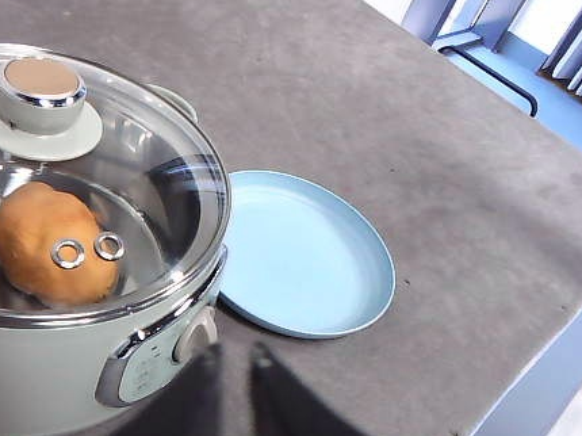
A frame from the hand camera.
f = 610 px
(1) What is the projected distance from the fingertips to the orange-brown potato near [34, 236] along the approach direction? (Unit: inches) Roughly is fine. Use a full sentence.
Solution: Ignoring sideways offset, the orange-brown potato near [34, 236] is ahead of the fingertips along the gripper's pointing direction by 9in.
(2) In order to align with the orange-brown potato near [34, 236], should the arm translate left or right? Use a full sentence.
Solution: The side of the gripper that the orange-brown potato near [34, 236] is on is the left.
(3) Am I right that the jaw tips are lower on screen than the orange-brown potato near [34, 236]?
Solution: Yes.
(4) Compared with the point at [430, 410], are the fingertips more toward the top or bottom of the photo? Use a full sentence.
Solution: The fingertips are closer to the top edge than the point at [430, 410].
